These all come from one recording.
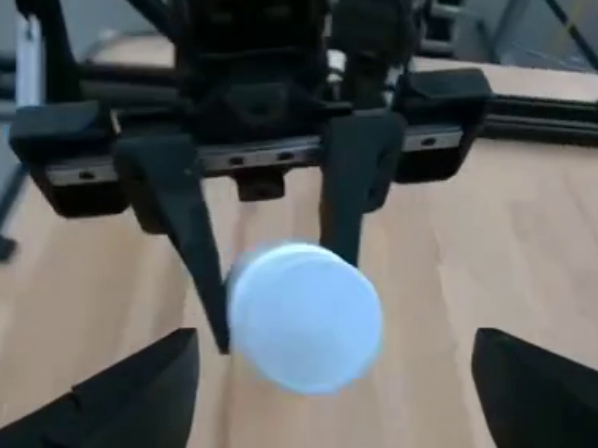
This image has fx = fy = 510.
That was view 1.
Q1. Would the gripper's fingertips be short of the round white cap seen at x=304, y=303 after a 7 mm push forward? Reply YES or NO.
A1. YES

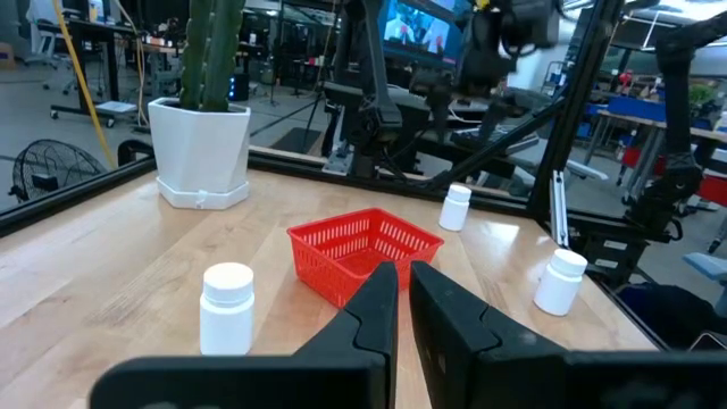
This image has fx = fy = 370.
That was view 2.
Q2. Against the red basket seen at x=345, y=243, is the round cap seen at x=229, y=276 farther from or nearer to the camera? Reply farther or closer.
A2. closer

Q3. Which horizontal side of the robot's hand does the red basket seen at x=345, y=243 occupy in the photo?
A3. left

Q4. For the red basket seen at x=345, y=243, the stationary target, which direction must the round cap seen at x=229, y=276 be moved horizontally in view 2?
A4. right

